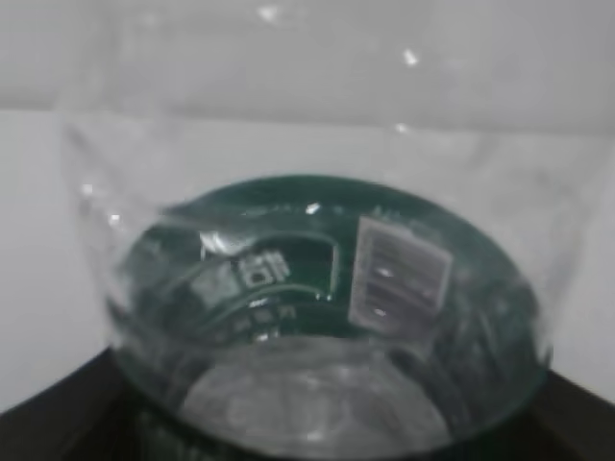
i need the depth for the spot at (x=282, y=60)
(A) 654 millimetres
(B) 313 millimetres
-> B
Determine the distance from the spot at (x=396, y=79) to the spot at (x=448, y=34).
(A) 61 millimetres
(B) 42 millimetres
-> B
How far back from the lens is the spot at (x=438, y=60)?
(A) 312 millimetres
(B) 567 millimetres
-> A
which one is more distant the spot at (x=578, y=255) or the spot at (x=543, y=53)
(A) the spot at (x=578, y=255)
(B) the spot at (x=543, y=53)
-> B
The spot at (x=396, y=79): less than 200 millimetres from camera?
(A) Yes
(B) No
-> B
